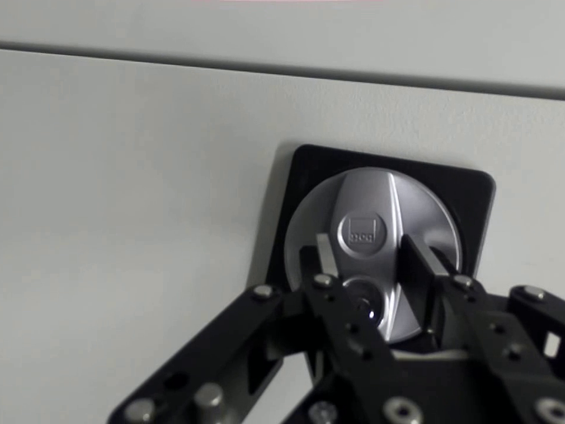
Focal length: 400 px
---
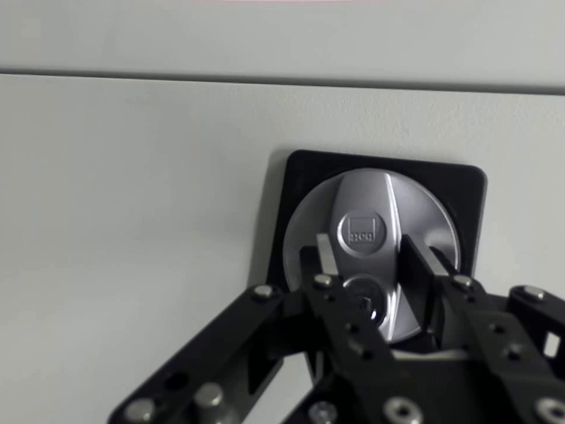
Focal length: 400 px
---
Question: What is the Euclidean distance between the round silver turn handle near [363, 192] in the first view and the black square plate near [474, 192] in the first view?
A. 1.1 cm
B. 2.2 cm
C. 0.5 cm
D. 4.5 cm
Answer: D. 4.5 cm

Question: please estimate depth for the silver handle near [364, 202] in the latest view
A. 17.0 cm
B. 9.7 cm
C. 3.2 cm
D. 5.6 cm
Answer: A. 17.0 cm

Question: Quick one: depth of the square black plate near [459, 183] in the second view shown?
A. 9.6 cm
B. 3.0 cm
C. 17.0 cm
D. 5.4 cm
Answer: C. 17.0 cm

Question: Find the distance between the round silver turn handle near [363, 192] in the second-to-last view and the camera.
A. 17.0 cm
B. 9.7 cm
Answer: A. 17.0 cm

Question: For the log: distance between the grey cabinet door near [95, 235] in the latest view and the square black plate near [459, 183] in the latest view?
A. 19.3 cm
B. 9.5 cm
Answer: A. 19.3 cm

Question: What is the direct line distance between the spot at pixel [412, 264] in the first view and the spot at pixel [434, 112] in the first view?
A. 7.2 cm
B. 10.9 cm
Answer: A. 7.2 cm

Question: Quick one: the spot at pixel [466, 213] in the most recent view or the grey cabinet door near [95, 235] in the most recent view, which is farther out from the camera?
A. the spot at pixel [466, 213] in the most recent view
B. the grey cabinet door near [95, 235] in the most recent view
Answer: B. the grey cabinet door near [95, 235] in the most recent view

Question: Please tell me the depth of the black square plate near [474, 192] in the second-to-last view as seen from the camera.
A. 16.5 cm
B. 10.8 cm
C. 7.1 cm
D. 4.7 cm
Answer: A. 16.5 cm

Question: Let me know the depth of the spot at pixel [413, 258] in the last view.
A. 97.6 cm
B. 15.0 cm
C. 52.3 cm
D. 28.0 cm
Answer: B. 15.0 cm

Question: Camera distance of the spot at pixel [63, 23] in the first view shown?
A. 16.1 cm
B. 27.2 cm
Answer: B. 27.2 cm

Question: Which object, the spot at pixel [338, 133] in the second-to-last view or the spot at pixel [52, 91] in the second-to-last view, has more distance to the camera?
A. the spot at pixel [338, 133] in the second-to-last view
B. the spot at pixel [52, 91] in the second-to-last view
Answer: B. the spot at pixel [52, 91] in the second-to-last view

